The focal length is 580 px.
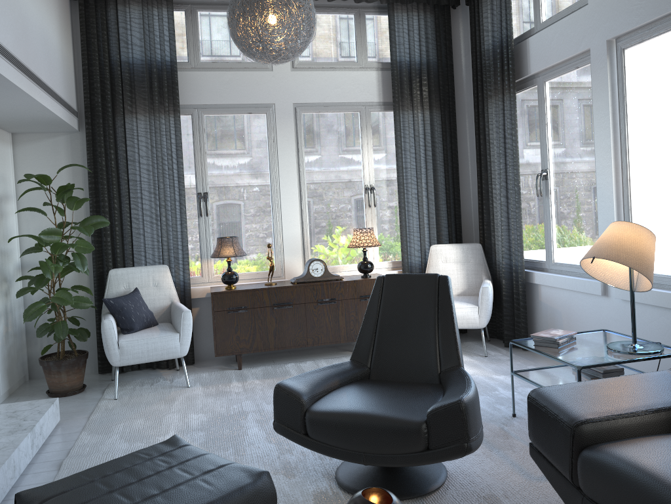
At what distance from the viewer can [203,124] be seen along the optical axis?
4735mm

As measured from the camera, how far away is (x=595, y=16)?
3.59 metres

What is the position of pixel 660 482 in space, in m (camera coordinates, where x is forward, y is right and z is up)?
(1.57, 0.88, -0.69)

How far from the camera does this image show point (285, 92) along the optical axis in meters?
4.89

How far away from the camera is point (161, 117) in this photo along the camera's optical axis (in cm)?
457

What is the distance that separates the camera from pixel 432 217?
5.05 m

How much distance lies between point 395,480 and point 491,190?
300 centimetres

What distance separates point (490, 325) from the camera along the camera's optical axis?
16.2 feet

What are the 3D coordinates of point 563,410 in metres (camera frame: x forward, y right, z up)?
(2.01, 0.79, -0.63)

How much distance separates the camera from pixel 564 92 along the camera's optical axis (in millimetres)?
4044

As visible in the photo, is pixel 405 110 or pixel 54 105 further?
pixel 405 110

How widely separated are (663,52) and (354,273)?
2.80m

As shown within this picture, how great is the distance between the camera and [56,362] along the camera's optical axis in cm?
390

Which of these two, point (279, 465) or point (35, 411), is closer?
point (279, 465)

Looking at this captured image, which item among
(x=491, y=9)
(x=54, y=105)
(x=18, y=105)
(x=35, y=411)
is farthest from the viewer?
(x=491, y=9)

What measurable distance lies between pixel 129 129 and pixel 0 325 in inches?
65.8

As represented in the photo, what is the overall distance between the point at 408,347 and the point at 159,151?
273 cm

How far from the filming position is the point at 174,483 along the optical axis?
1700 millimetres

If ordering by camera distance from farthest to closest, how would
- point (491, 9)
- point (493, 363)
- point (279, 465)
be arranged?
1. point (491, 9)
2. point (493, 363)
3. point (279, 465)

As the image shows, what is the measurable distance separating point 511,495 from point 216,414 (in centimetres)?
178

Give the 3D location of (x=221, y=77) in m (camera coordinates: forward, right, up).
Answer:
(4.77, -0.93, 1.24)

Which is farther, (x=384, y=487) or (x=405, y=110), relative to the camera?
(x=405, y=110)

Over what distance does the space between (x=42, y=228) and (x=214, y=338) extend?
5.25 feet
